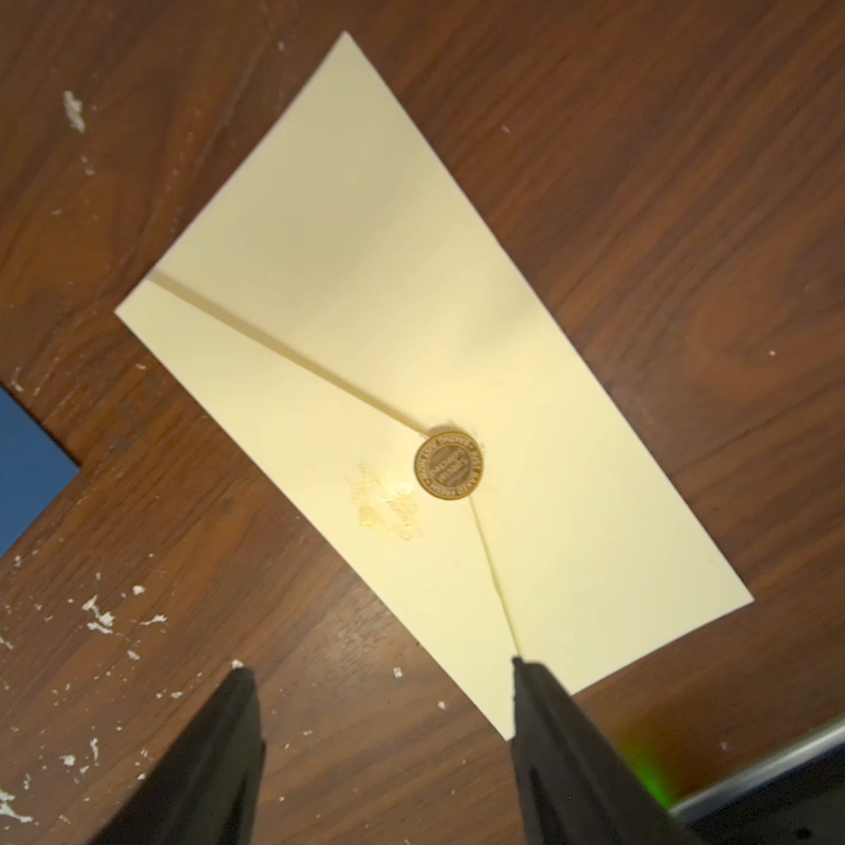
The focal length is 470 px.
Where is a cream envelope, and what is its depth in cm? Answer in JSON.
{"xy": [403, 330], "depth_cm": 16.5}
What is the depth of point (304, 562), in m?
0.19
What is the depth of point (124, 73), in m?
0.16
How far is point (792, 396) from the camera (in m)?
0.16
